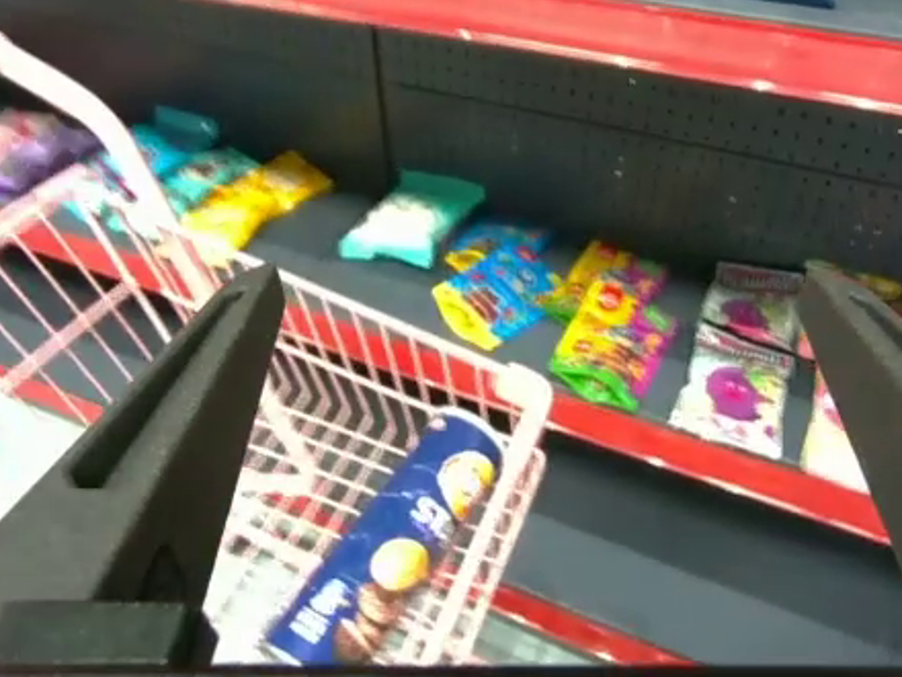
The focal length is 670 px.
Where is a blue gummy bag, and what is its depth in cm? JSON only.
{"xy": [406, 224], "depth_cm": 85.0}
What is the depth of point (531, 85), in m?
0.839
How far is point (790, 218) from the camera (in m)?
0.828
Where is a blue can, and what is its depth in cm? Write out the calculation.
Location: (335, 626)
Edge pixels: (356, 523), (428, 578)
Apparent size = √((428 − 356)² + (578 − 523)²) = 91 px
Real size ≈ 6.0 cm
Distance from the camera = focal length × real size / apparent size = 670 × 6.0 / 91 = 44.2 cm
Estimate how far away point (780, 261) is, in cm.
87.0
